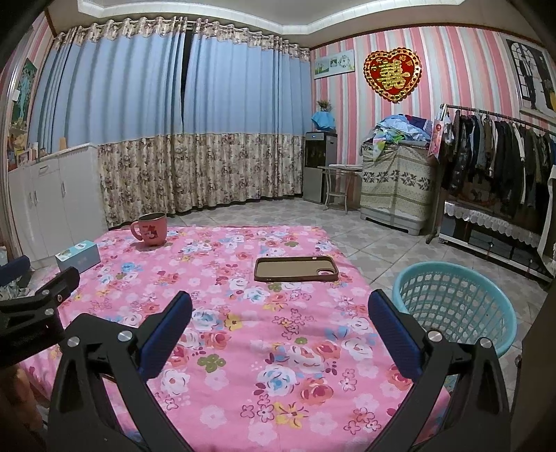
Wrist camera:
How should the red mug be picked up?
Grip it by its handle or around its body and keep it upright.

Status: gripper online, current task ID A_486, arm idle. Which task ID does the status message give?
A_486

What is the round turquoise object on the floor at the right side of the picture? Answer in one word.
Basin

I need to know if the spot at pixel (336, 239) is closer than 3 m to the camera.
Yep

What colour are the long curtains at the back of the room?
The curtains are light blue, with patterned brown and cream sections.

